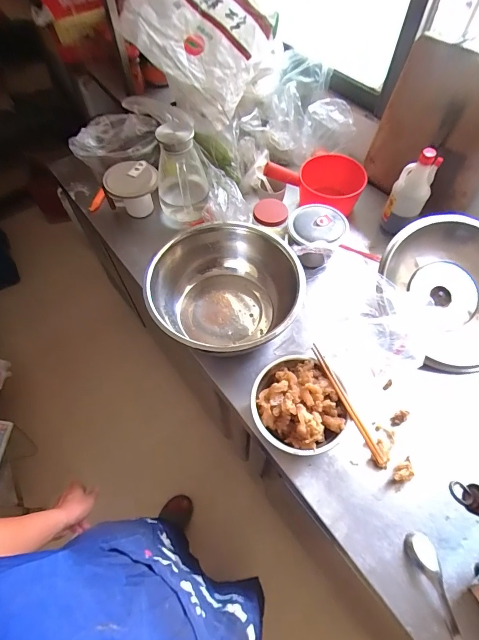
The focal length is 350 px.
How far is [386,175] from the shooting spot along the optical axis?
3.269ft

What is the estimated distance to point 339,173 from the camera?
947mm

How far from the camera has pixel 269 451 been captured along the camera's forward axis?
0.665 m

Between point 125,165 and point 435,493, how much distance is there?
1054 millimetres

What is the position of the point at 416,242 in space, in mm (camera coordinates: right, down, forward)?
(405, -177, 790)

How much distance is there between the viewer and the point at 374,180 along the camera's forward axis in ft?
3.396

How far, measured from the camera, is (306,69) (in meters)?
1.055

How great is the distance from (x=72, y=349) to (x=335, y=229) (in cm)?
129.3

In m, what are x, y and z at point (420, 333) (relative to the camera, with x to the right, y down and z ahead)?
(0.383, 0.028, 0.731)

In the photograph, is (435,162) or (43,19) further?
(43,19)

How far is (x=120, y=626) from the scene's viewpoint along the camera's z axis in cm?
32.1

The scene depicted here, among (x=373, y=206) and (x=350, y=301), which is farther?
(x=373, y=206)

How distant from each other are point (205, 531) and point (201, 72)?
1671 mm

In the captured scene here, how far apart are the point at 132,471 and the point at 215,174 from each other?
1245 millimetres

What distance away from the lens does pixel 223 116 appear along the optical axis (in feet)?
3.186

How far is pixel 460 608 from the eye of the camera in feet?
1.817

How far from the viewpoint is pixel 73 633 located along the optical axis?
0.275 meters

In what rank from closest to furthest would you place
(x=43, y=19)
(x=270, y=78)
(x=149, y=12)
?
1. (x=149, y=12)
2. (x=270, y=78)
3. (x=43, y=19)

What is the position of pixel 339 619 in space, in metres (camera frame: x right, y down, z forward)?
(0.374, 1.113, 1.287)

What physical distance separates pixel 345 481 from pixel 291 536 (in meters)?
0.936

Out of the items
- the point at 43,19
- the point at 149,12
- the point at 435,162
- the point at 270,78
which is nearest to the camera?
the point at 435,162

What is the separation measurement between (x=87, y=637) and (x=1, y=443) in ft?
4.061

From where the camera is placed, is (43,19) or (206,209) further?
(43,19)
